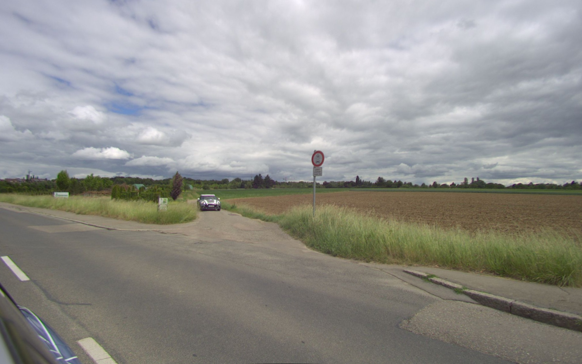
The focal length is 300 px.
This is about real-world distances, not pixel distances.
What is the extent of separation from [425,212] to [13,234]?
2716 centimetres

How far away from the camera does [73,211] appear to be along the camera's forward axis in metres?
22.0

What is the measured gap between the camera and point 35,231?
11.6 m

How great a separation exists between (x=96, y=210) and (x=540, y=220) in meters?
29.3

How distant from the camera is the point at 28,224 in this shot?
14.3 metres

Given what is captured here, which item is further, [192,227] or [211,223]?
[211,223]

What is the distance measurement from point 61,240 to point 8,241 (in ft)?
4.32

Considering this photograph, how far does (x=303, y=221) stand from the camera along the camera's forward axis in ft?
33.6

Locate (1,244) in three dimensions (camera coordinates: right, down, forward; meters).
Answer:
(-7.81, 1.70, 8.29)

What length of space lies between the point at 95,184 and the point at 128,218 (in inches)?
2655

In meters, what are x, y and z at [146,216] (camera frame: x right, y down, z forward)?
(-6.85, 1.70, 14.82)

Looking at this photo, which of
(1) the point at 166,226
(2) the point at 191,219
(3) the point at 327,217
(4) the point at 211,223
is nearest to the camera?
(3) the point at 327,217

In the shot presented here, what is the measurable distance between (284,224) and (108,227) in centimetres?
759

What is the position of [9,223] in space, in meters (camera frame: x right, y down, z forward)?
(-13.26, 1.99, 14.46)

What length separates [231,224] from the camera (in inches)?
550

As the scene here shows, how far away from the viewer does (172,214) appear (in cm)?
1511

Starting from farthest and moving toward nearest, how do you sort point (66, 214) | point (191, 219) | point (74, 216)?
1. point (66, 214)
2. point (74, 216)
3. point (191, 219)

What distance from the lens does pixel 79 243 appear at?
8.79 m

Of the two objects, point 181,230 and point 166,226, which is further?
point 166,226

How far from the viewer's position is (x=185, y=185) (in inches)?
1875

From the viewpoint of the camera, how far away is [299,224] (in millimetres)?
10873

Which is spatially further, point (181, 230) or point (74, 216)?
point (74, 216)

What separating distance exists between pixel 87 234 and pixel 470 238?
39.7 feet
